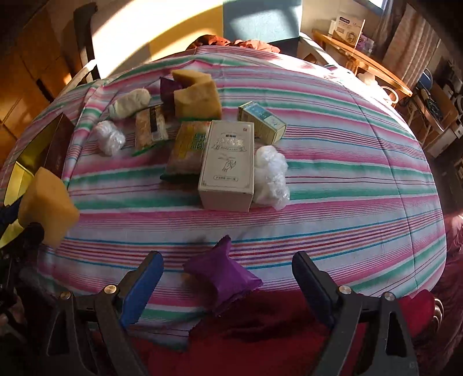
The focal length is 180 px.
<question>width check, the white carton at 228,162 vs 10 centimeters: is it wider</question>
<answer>nope</answer>
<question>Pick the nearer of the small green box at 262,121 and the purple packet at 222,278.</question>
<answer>purple packet</answer>
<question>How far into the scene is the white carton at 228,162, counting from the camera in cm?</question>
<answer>17.4</answer>
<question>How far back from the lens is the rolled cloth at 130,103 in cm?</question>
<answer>22.9</answer>
